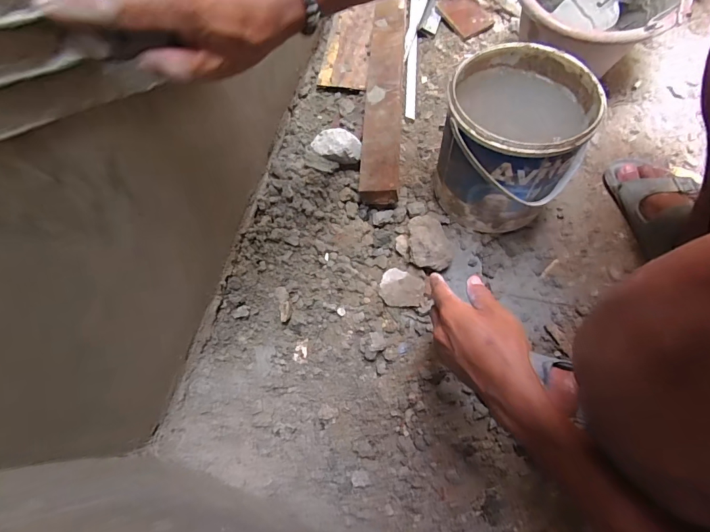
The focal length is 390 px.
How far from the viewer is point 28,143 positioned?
25.4 cm

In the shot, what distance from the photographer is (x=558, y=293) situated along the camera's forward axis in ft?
1.89

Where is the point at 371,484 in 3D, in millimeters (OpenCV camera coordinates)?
(21, 273, 492)

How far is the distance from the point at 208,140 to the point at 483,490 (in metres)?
0.54

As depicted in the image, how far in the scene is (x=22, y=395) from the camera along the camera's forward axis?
29.1 cm

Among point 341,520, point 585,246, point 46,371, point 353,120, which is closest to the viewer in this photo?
point 46,371

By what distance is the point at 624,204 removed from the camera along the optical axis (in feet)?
1.95

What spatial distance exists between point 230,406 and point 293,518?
0.514 feet

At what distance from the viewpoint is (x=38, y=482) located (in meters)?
0.29

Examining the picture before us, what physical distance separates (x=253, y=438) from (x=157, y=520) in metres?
0.21

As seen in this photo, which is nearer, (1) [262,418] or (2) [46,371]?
(2) [46,371]

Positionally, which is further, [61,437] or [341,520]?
[341,520]

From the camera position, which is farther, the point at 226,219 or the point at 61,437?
the point at 226,219

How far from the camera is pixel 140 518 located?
0.30 metres

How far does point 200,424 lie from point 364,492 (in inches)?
8.74

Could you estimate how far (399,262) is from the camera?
601 mm

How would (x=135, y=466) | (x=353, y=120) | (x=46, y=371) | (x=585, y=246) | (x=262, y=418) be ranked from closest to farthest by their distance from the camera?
(x=46, y=371)
(x=135, y=466)
(x=262, y=418)
(x=585, y=246)
(x=353, y=120)

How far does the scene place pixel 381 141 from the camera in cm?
62.1

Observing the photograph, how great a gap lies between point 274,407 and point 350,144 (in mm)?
407

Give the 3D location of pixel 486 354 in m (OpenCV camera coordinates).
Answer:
(0.113, 0.076, 0.339)

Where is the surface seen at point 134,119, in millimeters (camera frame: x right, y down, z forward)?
(-190, -126, 340)

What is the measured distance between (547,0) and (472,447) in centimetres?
75.6

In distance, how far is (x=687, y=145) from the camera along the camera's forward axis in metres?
0.64
